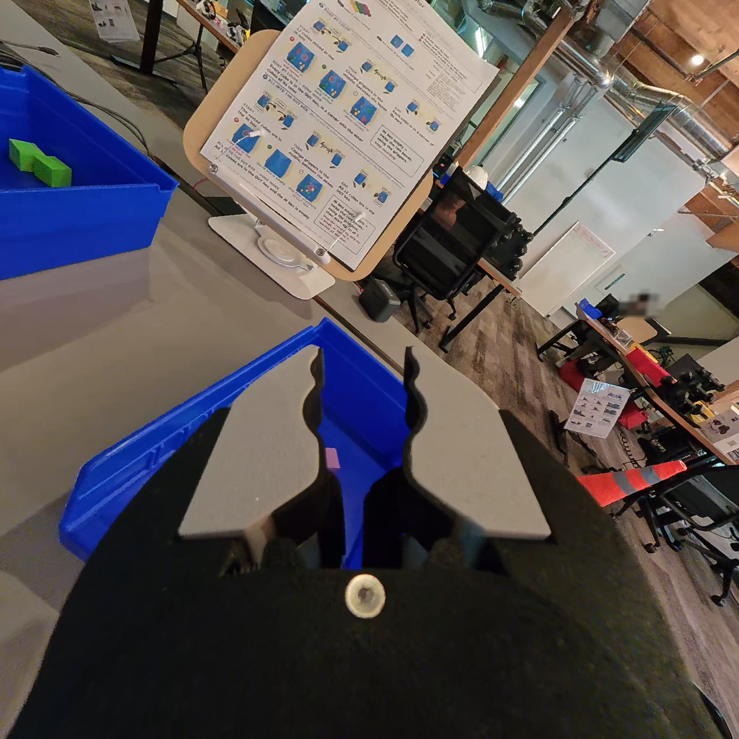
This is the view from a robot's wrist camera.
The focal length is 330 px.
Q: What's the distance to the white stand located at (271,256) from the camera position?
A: 61.0 cm
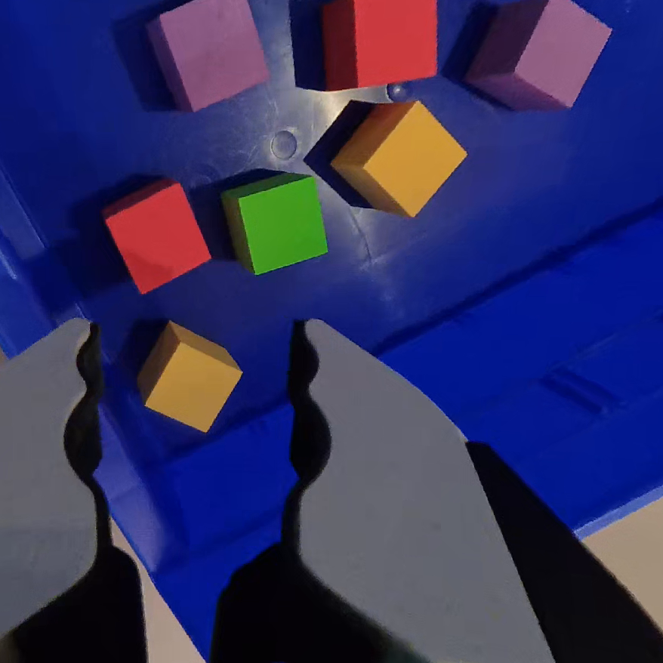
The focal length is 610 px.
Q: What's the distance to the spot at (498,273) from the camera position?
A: 26.5 cm
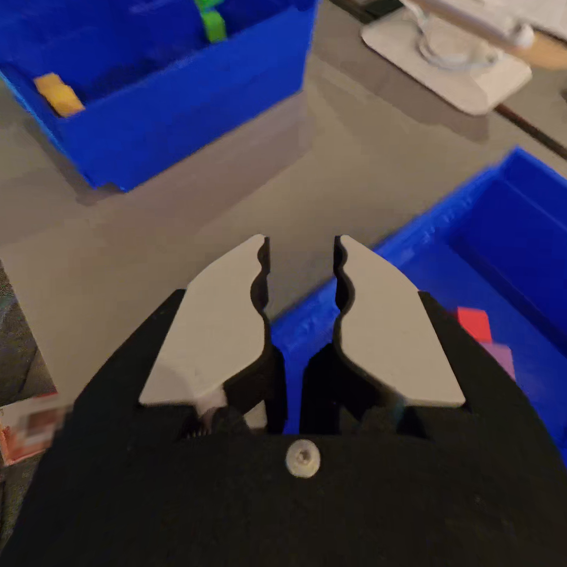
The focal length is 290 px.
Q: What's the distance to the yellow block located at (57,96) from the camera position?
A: 32.6 cm
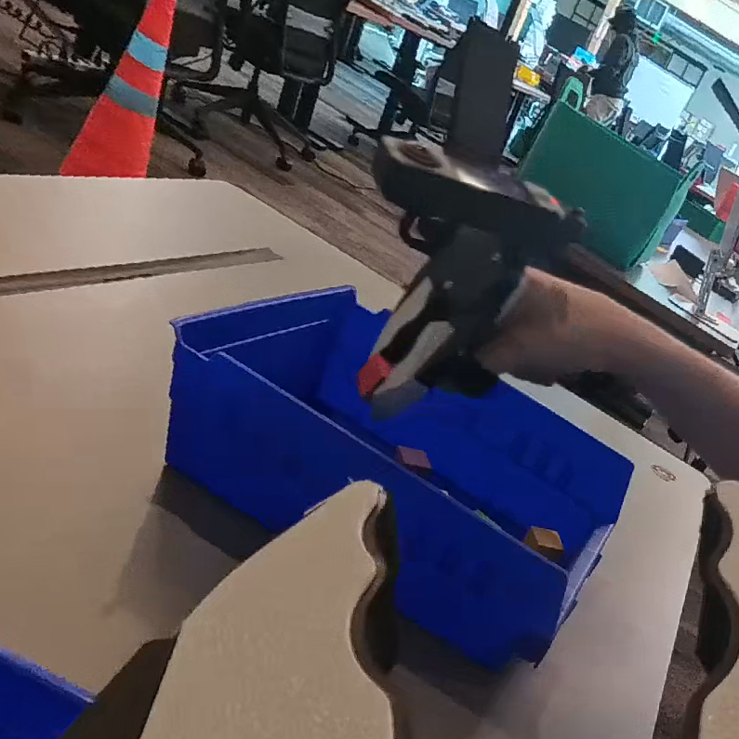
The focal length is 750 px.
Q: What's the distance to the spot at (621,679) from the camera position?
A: 48.7 cm
